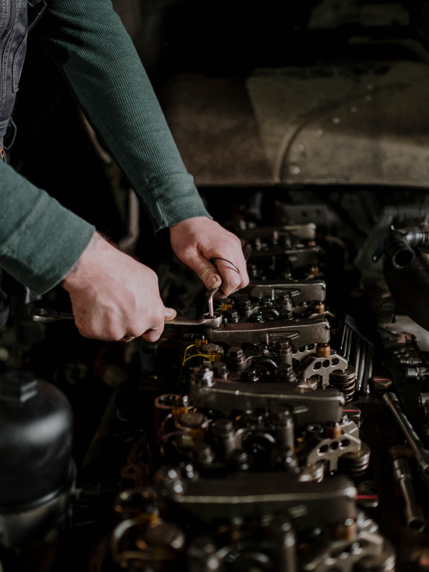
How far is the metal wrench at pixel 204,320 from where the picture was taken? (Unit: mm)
747 mm
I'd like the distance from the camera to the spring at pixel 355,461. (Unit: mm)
619 mm
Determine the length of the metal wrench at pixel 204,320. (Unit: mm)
202 mm
